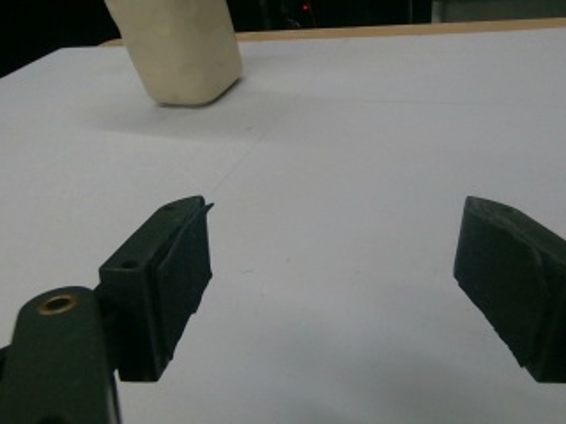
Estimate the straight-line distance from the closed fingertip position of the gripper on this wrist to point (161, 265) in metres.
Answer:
0.054

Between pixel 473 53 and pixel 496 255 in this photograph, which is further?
pixel 473 53

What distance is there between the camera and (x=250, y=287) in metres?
0.192

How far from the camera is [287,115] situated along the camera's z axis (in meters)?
0.319

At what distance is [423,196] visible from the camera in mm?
213

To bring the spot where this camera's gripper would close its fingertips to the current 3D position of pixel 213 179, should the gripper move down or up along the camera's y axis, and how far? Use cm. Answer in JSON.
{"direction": "up", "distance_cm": 2.9}

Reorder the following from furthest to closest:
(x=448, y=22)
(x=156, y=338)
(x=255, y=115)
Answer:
(x=448, y=22) > (x=255, y=115) > (x=156, y=338)

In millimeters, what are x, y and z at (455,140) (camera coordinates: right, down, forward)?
(113, -47, 246)

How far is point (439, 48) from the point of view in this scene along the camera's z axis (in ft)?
1.189

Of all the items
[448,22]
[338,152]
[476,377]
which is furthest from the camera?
[448,22]

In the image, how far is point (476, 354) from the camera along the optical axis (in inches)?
5.66

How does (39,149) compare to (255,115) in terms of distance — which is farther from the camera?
(39,149)

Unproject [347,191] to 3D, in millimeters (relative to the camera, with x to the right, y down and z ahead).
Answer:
(39, -12, 230)

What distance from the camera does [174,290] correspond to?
0.261ft

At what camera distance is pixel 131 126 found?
365 millimetres

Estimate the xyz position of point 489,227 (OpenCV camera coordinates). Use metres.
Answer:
(0.046, 0.003, 0.084)

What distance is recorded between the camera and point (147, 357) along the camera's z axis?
0.241ft

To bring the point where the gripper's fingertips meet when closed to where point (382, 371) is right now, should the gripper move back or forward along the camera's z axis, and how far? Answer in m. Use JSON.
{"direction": "forward", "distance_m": 0.035}

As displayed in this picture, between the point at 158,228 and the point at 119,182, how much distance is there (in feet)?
0.756

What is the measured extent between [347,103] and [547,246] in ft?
0.854

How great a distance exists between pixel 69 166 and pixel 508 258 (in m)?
0.340

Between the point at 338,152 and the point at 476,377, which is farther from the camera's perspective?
the point at 338,152

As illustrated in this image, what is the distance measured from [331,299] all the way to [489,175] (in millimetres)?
120

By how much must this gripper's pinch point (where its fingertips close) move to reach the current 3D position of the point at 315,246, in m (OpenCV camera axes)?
(0.003, 0.012, 0.091)

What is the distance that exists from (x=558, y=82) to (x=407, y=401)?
0.878 feet

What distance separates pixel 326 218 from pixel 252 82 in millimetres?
225

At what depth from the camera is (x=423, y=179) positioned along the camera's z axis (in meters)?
0.224
